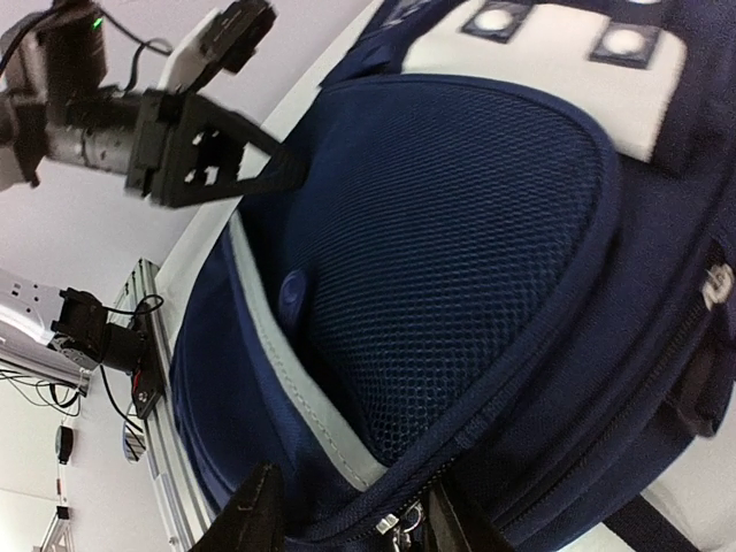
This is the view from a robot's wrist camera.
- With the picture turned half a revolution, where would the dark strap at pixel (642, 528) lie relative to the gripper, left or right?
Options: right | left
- left
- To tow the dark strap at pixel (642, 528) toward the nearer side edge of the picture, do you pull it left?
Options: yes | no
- no
